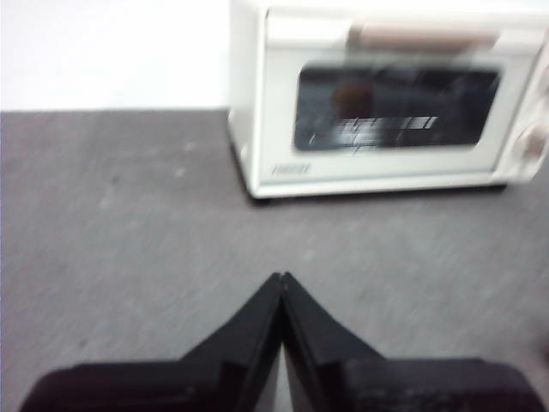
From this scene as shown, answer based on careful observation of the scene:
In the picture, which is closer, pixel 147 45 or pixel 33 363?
pixel 33 363

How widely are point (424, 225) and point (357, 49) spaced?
20.2 cm

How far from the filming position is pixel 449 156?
44.5 cm

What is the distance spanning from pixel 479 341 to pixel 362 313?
0.089 m

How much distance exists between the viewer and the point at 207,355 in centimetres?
8.0

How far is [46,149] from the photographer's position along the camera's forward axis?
52.2 centimetres

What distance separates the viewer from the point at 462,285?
0.351 m

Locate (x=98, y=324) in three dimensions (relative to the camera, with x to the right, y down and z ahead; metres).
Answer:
(-0.133, 0.086, 0.286)

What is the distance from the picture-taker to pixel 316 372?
0.072 m

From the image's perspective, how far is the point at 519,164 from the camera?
466 millimetres

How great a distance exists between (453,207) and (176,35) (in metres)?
0.489

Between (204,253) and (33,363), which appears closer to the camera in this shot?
(33,363)

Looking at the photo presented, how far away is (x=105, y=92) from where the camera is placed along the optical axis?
2.115ft

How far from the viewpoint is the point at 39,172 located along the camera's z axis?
1.544 ft

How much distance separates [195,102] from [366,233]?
0.427 metres

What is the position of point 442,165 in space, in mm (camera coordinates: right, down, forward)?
(185, -47, 449)

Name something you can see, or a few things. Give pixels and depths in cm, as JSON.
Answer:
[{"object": "oven", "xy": [386, 95], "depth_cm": 38.8}]

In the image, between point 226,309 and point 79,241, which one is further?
point 79,241
